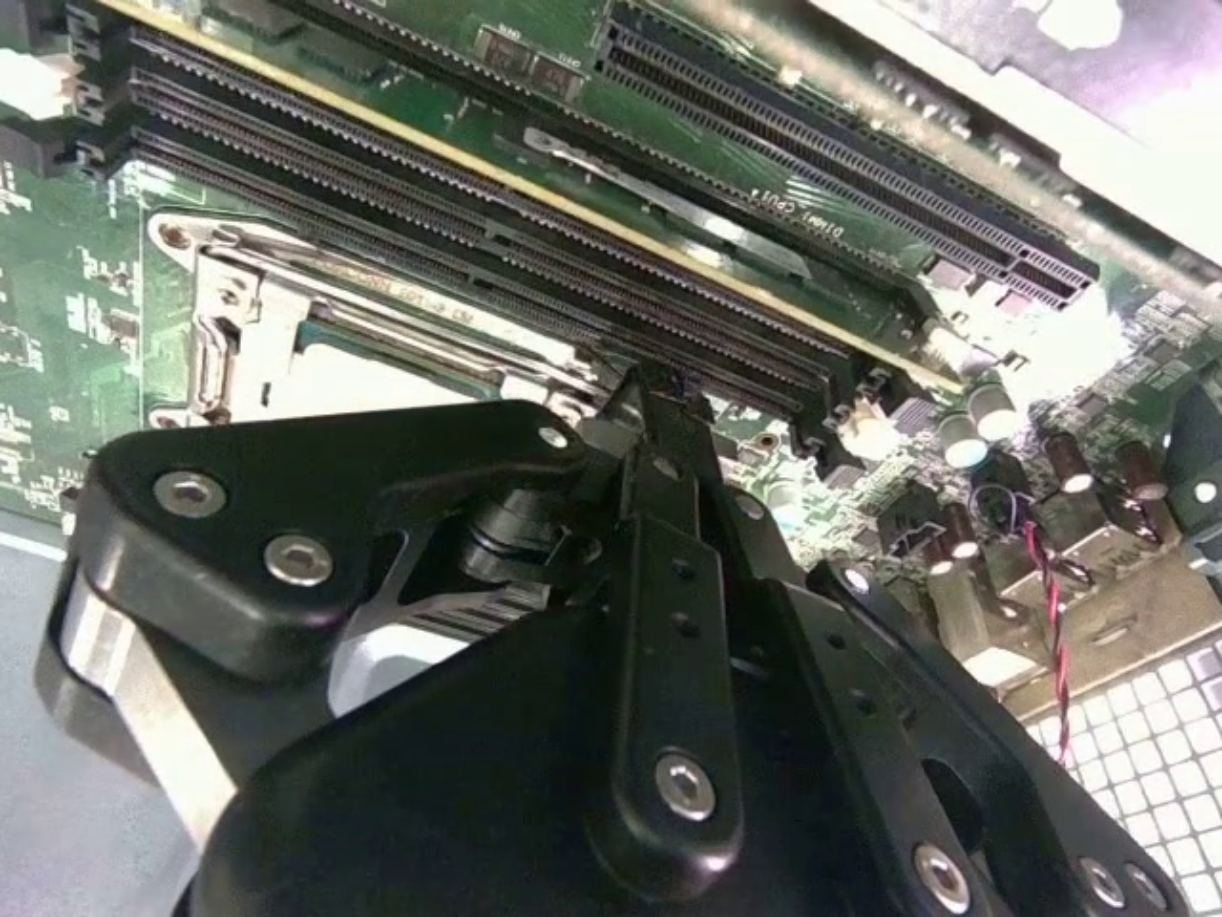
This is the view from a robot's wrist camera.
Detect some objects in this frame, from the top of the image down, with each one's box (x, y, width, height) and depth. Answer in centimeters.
green computer motherboard: [0, 0, 1222, 562]; 15.7 cm
black RAM slot: [598, 2, 500, 306]; 10.3 cm
black RAM slot: [132, 69, 697, 315]; 12.6 cm
black RAM slot: [134, 118, 674, 298]; 13.5 cm
cylindrical capacitor: [968, 382, 54, 61]; 14.9 cm
cylindrical capacitor: [938, 413, 49, 57]; 15.5 cm
cylindrical capacitor: [1043, 432, 51, 63]; 15.9 cm
cylindrical capacitor: [1115, 441, 54, 61]; 15.7 cm
cylindrical capacitor: [764, 478, 40, 49]; 17.6 cm
cylindrical capacitor: [941, 502, 39, 58]; 17.3 cm
red and black wire: [1023, 520, 48, 244]; 15.5 cm
cylindrical capacitor: [924, 533, 31, 44]; 17.7 cm
perforated metal panel: [1029, 634, 193, 283]; 15.4 cm

